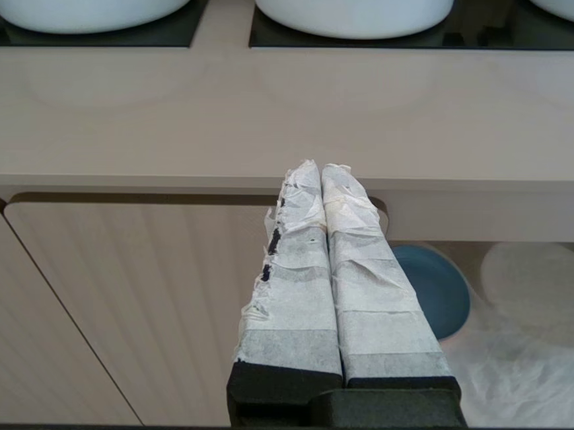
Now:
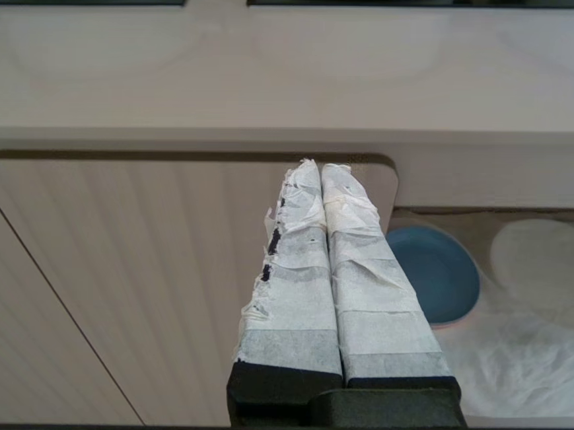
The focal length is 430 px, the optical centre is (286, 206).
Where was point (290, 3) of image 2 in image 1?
[290, 45]
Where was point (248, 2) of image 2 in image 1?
[249, 44]
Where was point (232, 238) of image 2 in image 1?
[236, 270]
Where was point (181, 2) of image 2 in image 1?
[187, 44]
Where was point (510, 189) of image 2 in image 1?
[493, 227]
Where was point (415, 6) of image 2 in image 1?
[408, 47]
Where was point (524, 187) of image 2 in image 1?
[505, 226]
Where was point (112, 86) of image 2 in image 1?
[126, 132]
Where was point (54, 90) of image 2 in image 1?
[73, 136]
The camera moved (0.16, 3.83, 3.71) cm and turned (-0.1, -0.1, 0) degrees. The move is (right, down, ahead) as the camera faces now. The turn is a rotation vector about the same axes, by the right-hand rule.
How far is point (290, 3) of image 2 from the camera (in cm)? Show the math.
In image 1: (290, 45)
Lens distortion: small
With the camera's turn undone = (290, 45) rotated by (0.1, 0.1, 0) degrees = (291, 44)
Disparity in y = 44 - 3 = 41 px
Pixels from centre = 44 - 206 = -162 px
Depth = (focal length * move down - pixels from centre * move ahead) / disparity = (430 * 3.83 - (-162) * 3.71) / 41 = (1646.9 - (-601.02)) / 41 = 2247.92 / 41 = 54.8 cm
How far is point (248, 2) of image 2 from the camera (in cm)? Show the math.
In image 1: (249, 44)
Lens distortion: small
With the camera's turn undone = (249, 44) rotated by (0.1, 0.1, 0) degrees = (250, 43)
Disparity in y = 43 - 2 = 41 px
Pixels from centre = 43 - 206 = -163 px
Depth = (focal length * move down - pixels from centre * move ahead) / disparity = (430 * 3.83 - (-163) * 3.71) / 41 = (1646.9 - (-604.73)) / 41 = 2251.63 / 41 = 54.9 cm
